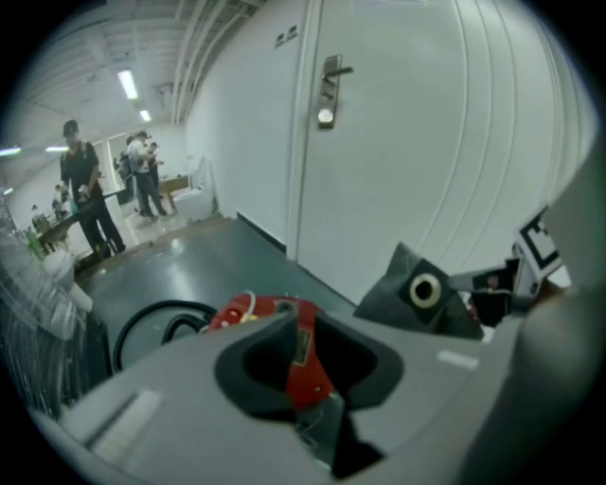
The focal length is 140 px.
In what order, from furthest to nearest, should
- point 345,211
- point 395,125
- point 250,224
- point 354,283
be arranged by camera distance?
point 250,224
point 354,283
point 345,211
point 395,125

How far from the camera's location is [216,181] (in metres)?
1.741

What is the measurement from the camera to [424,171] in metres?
0.326

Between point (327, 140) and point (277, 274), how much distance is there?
2.532ft

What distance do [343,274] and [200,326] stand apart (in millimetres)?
632

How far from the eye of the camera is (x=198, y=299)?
654 mm

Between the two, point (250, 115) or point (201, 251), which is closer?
point (250, 115)

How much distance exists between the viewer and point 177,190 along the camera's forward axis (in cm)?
217.4

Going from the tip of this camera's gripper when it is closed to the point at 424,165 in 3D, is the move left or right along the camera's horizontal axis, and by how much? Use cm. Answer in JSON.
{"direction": "right", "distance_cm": 34.8}

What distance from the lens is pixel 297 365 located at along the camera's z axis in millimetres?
181

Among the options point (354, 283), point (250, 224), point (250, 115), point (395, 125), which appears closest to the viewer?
point (395, 125)

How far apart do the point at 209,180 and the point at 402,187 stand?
250.7 centimetres

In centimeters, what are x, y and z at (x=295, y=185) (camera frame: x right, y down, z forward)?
(-4.7, -29.8, 70.9)

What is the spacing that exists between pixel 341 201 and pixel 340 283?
436mm

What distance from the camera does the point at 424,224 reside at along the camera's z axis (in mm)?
382

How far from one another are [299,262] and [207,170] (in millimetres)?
2152

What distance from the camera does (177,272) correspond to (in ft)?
2.582

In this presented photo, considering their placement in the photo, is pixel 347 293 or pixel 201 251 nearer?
pixel 347 293

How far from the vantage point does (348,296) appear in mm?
736

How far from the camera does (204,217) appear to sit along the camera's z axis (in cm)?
201.9

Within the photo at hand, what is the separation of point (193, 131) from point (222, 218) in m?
2.444

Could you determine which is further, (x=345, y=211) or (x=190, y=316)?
(x=345, y=211)

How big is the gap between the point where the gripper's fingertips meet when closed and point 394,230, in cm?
48.2

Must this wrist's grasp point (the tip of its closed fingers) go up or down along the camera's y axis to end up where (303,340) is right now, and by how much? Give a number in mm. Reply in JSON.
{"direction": "down", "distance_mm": 109}

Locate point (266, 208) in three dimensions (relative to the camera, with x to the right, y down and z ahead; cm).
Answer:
(-28.7, -25.1, 102.7)

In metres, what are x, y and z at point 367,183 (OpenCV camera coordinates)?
(0.226, -0.213, 0.467)

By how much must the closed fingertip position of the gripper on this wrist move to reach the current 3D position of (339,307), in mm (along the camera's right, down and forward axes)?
(178, 298, 609)
